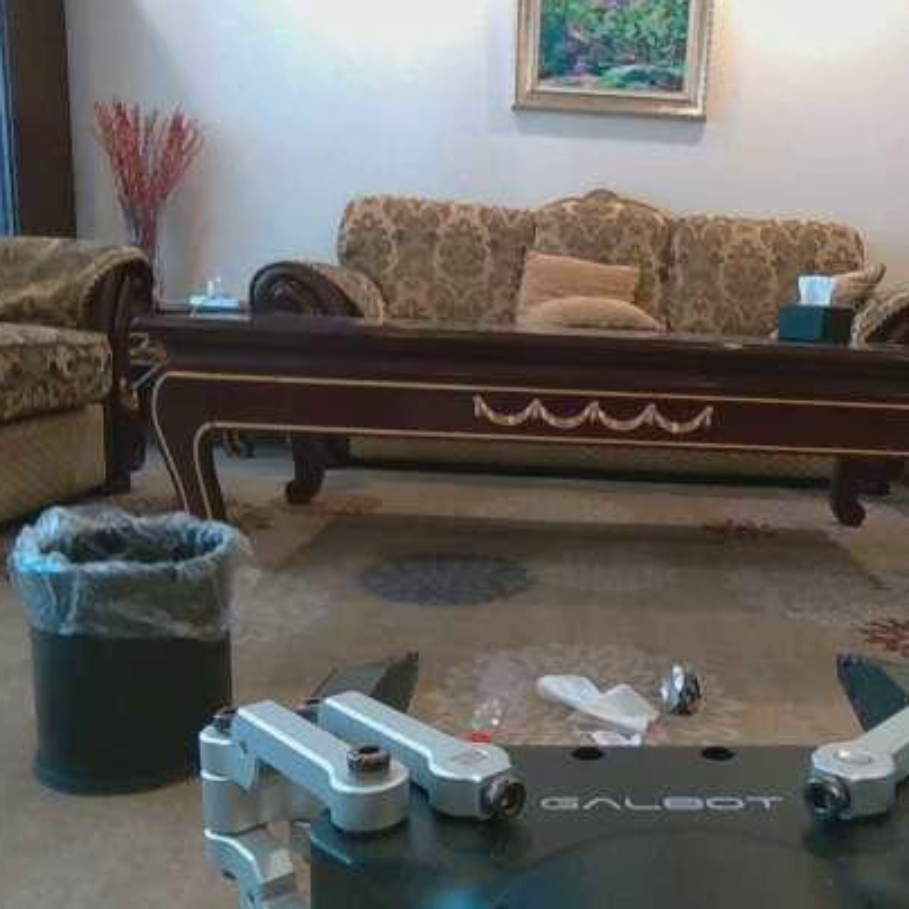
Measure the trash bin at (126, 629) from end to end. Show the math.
Real span ≈ 32.4 cm
Opposite edges: (119, 792), (131, 516)
Span in the image = √((131 - 119)² + (792 - 516)²) = 276 px
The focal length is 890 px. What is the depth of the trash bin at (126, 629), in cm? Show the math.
Distance = focal length · real span / span in the image = 890 · 32.4 / 276 = 104.5 cm
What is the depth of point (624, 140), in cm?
368.2
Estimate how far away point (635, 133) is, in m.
3.677
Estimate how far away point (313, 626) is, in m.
1.534
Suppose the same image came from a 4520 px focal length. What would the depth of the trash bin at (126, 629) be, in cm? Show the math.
Distance = focal length · real span / span in the image = 4520 · 32.4 / 276 = 530.6 cm
